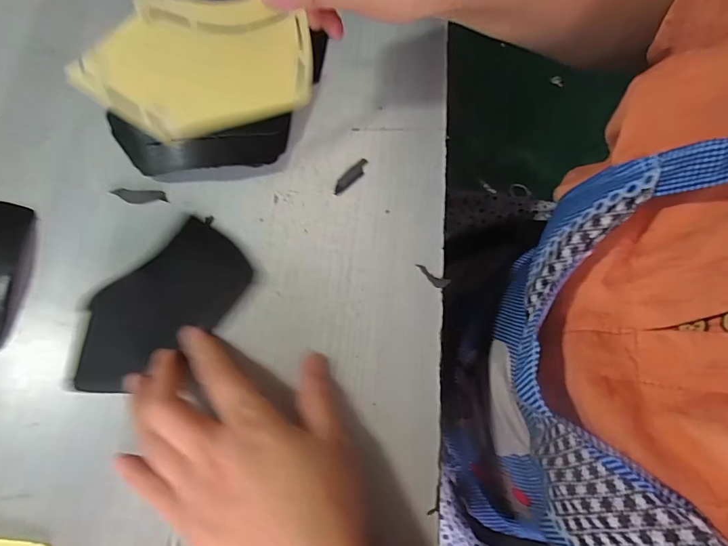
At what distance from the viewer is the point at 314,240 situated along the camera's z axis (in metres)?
0.317

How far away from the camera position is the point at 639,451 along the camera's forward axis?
0.630 feet

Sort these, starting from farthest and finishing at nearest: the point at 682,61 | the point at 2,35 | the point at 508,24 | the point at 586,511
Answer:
the point at 2,35 > the point at 508,24 > the point at 682,61 > the point at 586,511

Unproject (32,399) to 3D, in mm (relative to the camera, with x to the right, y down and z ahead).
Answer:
(-213, 81, 270)

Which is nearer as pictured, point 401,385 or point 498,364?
point 401,385

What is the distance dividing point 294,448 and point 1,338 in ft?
0.715

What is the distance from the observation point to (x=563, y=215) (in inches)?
11.09

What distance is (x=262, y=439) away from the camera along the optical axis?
22.9cm

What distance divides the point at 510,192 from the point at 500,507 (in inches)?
39.67

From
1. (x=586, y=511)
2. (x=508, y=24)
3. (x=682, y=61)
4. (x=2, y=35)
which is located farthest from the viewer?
(x=2, y=35)

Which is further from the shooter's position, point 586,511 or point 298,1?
point 298,1

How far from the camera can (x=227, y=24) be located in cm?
25.7

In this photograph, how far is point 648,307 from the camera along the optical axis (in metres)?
0.217

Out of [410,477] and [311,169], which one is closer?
[410,477]

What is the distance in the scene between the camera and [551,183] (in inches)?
52.19

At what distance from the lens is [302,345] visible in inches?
11.49

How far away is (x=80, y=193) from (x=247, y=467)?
239 millimetres

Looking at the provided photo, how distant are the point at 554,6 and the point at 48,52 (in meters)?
0.396

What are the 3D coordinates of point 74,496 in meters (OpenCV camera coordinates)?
(-0.175, 0.134, 0.255)

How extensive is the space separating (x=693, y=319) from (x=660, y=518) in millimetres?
85

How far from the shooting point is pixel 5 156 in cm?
32.2

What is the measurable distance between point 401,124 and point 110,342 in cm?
26.2

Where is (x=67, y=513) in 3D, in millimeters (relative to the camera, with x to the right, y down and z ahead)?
(-177, 143, 252)
